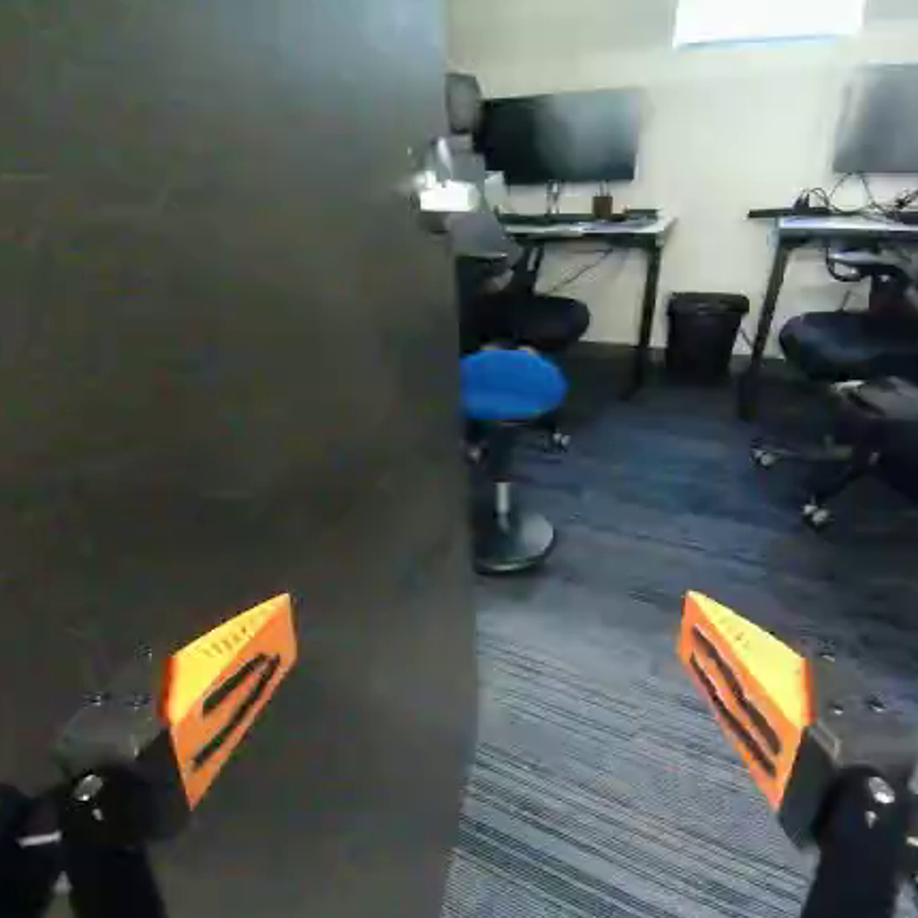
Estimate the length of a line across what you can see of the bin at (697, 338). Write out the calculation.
Real size ≈ 32.9 cm
Edges: (667, 337), (736, 340)
Size in the image = √((736 - 667)² + (340 - 337)²) = 69 px
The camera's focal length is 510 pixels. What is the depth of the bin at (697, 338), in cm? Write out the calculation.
Distance = focal length × real size / size in the image = 510 × 32.9 / 69 = 243.2 cm
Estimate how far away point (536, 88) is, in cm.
246.1
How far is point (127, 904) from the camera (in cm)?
8.3
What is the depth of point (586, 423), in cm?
227.6
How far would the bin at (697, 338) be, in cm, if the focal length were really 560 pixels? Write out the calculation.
Distance = focal length × real size / size in the image = 560 × 32.9 / 69 = 267.0 cm
